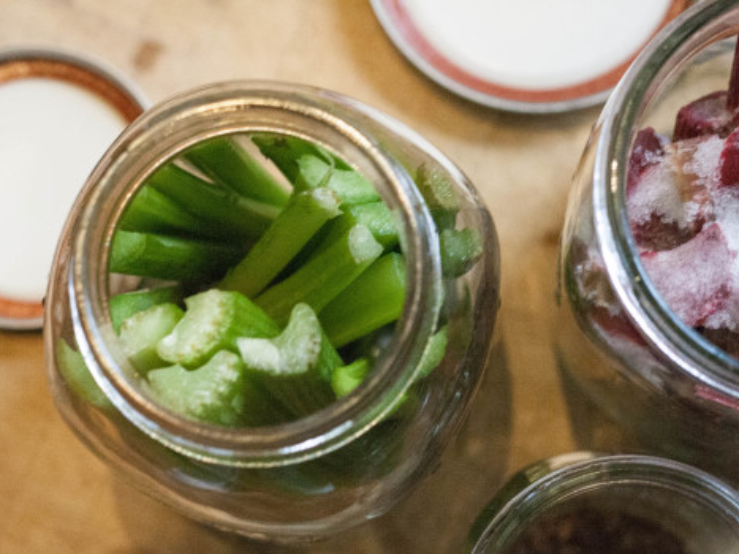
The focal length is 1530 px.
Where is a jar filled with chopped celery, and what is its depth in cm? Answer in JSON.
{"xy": [272, 307], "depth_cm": 35.9}
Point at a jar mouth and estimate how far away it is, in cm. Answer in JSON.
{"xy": [252, 119], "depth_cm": 32.9}
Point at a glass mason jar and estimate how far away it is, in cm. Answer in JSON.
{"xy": [317, 443], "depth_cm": 32.3}
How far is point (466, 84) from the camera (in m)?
0.414
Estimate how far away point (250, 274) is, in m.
0.359
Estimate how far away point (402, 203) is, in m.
0.321
